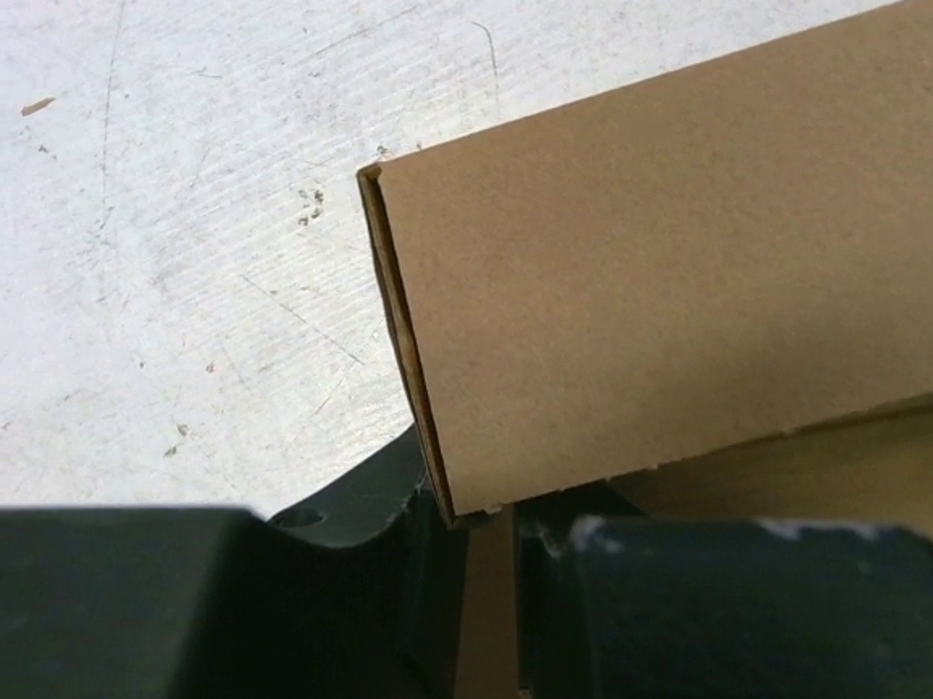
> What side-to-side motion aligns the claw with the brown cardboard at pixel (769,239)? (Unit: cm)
It's 3.8 cm right.
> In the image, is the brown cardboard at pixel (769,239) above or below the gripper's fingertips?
The brown cardboard at pixel (769,239) appears above the gripper's fingertips in the image.
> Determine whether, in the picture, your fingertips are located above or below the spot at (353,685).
In the picture, the fingertips are above the spot at (353,685).
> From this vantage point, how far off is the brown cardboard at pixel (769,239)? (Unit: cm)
Its depth is about 8.2 cm.
